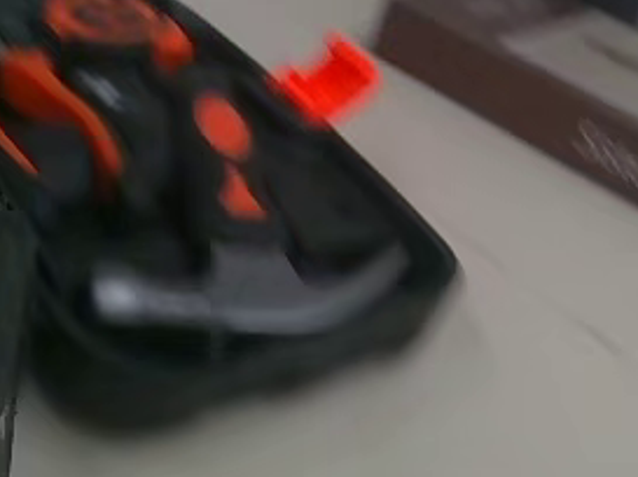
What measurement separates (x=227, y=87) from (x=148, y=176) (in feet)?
0.236

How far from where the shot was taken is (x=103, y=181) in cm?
29.5

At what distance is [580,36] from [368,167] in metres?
0.266

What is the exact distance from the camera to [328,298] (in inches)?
10.82

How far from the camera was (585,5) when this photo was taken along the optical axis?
1.983 ft

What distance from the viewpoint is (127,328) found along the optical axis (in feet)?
0.792

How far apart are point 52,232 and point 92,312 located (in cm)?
3.5

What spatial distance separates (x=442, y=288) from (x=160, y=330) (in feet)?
0.320

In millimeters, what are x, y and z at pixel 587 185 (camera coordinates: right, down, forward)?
(133, -27, 461)

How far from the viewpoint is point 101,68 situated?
1.154 ft

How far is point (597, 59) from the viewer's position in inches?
20.39

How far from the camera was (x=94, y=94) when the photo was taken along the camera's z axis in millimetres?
330

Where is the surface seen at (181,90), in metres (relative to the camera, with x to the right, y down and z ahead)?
(-0.054, -0.057, 0.347)

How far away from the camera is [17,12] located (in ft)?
1.216

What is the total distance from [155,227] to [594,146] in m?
0.260

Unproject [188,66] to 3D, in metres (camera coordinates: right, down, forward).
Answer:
(-0.057, -0.073, 0.380)

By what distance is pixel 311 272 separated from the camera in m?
0.287
